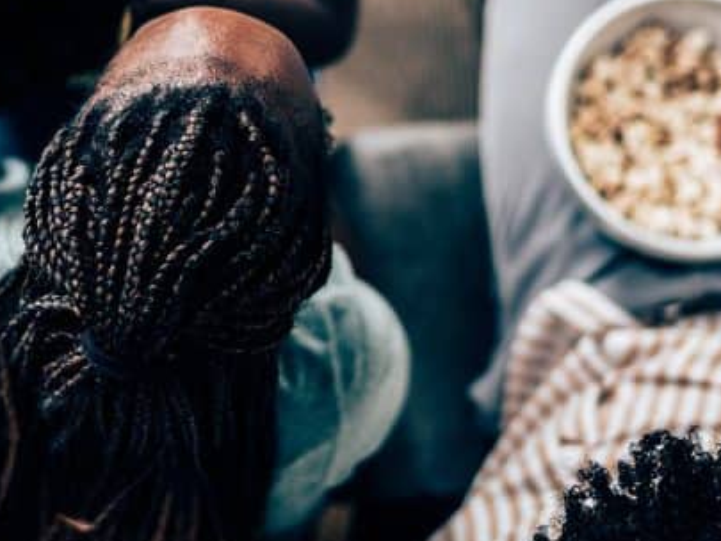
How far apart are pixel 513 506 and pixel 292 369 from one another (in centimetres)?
23

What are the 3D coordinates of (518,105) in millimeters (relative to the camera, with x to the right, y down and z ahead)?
(133, -141, 1024)

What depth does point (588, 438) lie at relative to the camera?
0.91 metres

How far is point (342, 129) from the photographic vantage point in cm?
149

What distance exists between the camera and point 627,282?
98 centimetres

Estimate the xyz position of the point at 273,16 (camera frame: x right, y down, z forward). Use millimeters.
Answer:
(-67, -195, 899)

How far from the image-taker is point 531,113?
1.02m

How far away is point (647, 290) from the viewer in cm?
98

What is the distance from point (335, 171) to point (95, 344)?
1.77ft

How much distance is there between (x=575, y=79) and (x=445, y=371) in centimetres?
29

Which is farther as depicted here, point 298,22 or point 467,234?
point 467,234

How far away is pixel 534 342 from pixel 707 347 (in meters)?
0.13

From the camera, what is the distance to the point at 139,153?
528 millimetres

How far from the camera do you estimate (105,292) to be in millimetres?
547

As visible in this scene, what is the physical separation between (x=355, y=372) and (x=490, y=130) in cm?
32

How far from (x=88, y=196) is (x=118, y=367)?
0.09 m

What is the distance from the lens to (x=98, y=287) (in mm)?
547

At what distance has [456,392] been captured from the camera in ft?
3.59

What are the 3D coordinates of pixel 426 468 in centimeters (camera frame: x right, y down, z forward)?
(5, 17, 107)
